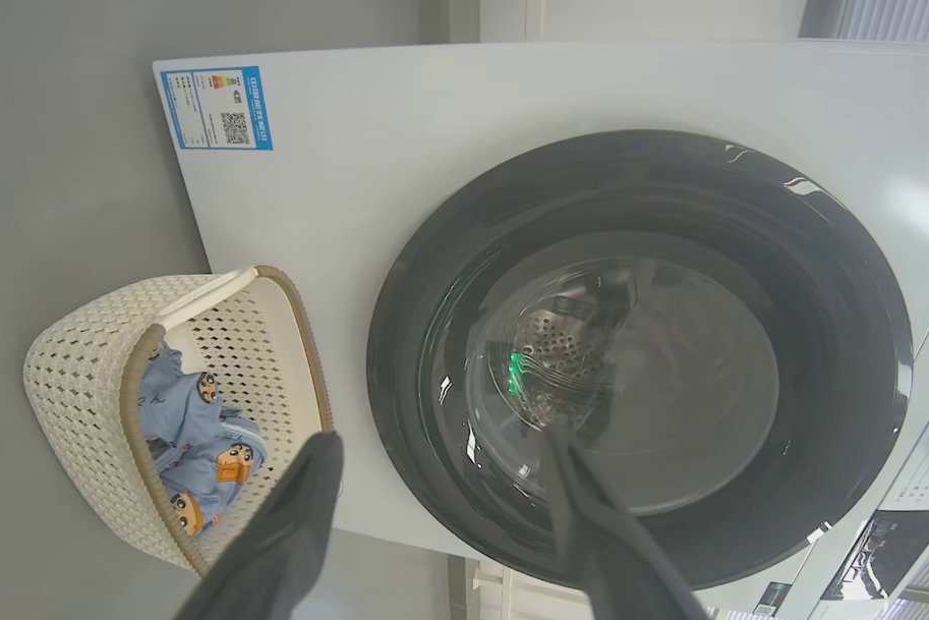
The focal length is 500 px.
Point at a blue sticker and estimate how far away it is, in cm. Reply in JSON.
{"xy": [216, 95], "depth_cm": 42.3}
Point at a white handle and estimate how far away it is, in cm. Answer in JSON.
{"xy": [216, 291], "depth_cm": 37.3}
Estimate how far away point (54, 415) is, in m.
0.366
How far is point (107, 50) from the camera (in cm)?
40.8
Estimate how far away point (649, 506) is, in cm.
53.1
